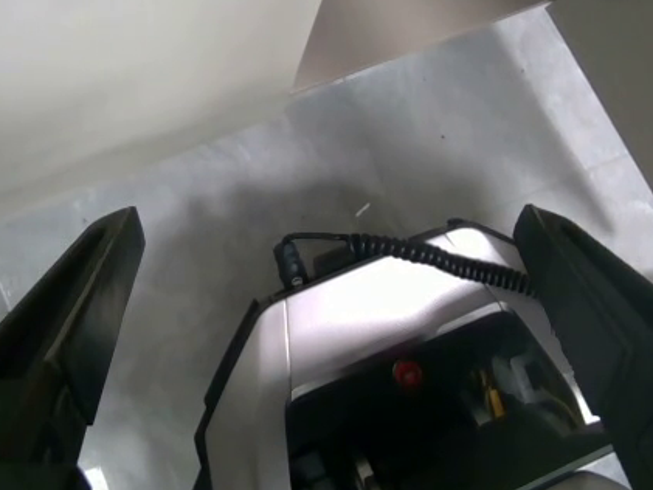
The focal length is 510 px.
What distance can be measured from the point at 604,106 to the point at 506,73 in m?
0.162

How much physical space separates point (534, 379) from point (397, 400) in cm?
15.1

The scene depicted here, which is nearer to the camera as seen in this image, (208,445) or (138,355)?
(208,445)

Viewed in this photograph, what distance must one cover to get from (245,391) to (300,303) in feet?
0.332

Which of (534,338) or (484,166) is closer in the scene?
(534,338)

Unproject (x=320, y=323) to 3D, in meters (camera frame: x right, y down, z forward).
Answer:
(-0.007, 0.078, 0.500)

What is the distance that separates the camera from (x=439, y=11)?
2.162 feet

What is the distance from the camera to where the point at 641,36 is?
59.1cm

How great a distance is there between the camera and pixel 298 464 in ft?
1.808

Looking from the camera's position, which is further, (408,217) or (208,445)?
(408,217)

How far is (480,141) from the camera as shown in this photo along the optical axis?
2.604 feet

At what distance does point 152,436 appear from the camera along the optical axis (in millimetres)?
722

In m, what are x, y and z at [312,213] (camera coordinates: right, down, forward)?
(-0.022, -0.046, 0.746)

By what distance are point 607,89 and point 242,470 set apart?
0.638 meters

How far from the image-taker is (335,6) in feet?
2.054

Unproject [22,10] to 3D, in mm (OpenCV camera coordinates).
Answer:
(-131, -101, 207)

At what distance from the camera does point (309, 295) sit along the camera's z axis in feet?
1.641

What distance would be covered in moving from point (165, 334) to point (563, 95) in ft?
2.346

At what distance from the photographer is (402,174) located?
2.531 ft

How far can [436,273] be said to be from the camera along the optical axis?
517 millimetres

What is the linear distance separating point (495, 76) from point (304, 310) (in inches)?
20.43
